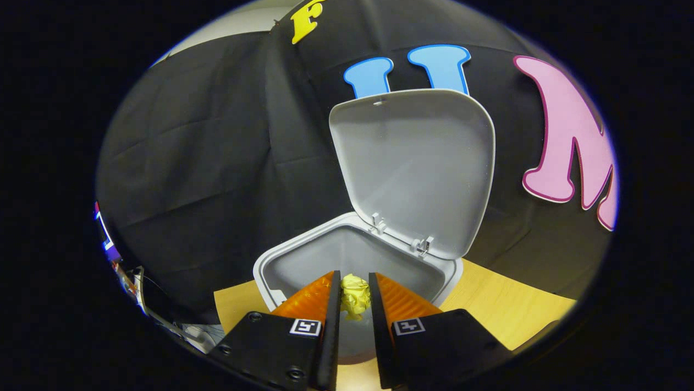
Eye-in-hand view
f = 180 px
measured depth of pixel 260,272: 0.242 meters
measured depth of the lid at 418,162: 0.167 meters
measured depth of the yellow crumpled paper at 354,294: 0.115 meters
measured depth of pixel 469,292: 0.356 meters
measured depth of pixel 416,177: 0.180 meters
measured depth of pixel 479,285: 0.357 meters
